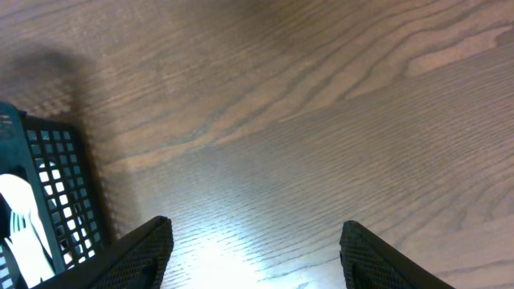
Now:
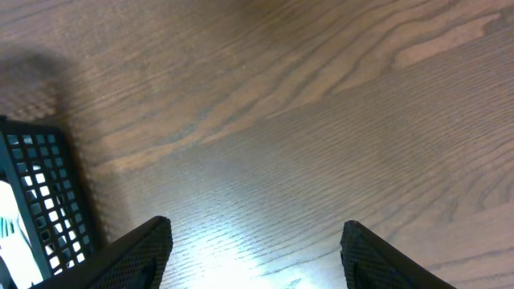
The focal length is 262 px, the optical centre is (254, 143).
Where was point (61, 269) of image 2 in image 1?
[73, 265]
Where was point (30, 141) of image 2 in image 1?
[47, 137]
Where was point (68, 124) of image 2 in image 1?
[83, 121]
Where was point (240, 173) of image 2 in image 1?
[251, 175]
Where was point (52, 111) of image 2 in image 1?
[67, 108]
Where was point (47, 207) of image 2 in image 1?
[62, 203]
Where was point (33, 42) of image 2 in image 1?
[51, 40]
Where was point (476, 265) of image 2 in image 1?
[484, 274]
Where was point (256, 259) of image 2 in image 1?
[264, 262]
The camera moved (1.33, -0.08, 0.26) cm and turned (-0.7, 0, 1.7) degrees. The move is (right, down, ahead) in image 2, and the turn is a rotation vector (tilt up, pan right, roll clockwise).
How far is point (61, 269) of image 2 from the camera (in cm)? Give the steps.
Match in image 1: (73, 265)
Lens distortion: small
Corrected for the turn = (73, 265) rotated by (0.7, 0, -1.7) degrees = (78, 266)
Parallax in x = 78 - 61 = 17 px
Pixels from centre = 78 - 254 = -176 px
Depth = (focal length * move right - pixels from centre * move ahead) / parallax = (262 * 1.33 - (-176) * 0.26) / 17 = (348.46 - (-45.76)) / 17 = 394.22 / 17 = 23.2 cm
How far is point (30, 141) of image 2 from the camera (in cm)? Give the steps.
Match in image 1: (47, 137)
Lens distortion: small
Corrected for the turn = (47, 137) rotated by (0.7, 0, -1.7) degrees = (47, 140)
Parallax in x = 47 - 30 = 17 px
Pixels from centre = 47 - 254 = -207 px
Depth = (focal length * move right - pixels from centre * move ahead) / parallax = (262 * 1.33 - (-207) * 0.26) / 17 = (348.46 - (-53.82)) / 17 = 402.28 / 17 = 23.7 cm
